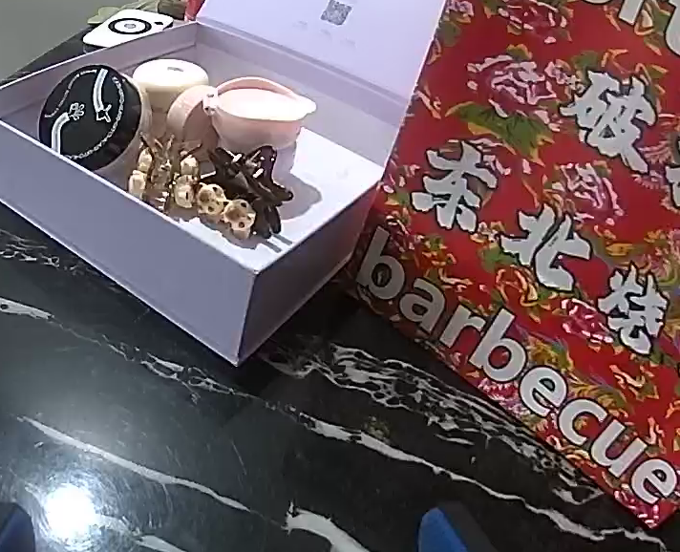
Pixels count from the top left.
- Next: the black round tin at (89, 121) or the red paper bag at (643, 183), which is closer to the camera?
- the red paper bag
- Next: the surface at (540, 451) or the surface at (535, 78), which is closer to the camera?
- the surface at (535, 78)
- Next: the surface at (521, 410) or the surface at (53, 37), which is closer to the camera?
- the surface at (521, 410)
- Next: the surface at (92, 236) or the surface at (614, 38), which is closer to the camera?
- the surface at (614, 38)
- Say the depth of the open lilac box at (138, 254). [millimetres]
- about 271 mm
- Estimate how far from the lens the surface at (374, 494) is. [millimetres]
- about 244 mm
